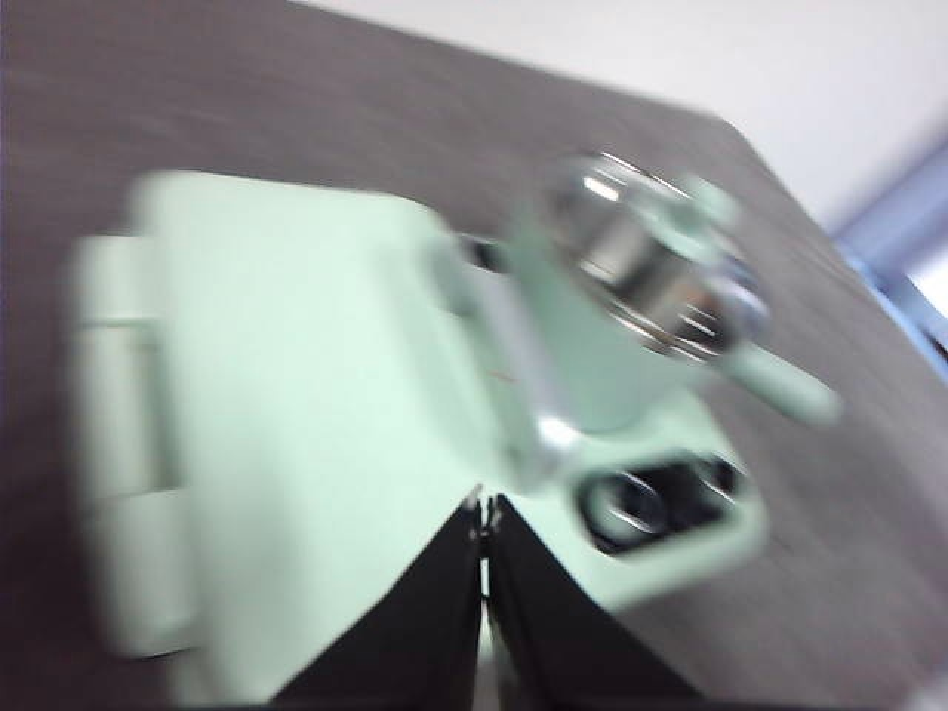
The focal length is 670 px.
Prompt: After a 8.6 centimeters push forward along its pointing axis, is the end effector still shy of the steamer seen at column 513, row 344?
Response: Yes

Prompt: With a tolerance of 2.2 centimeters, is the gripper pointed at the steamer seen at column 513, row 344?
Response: No

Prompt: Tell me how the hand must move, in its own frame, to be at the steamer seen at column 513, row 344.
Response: Right 1.2 centimeters, then down 3.1 centimeters, then forward 18.4 centimeters

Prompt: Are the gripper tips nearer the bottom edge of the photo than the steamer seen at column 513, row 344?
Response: Yes

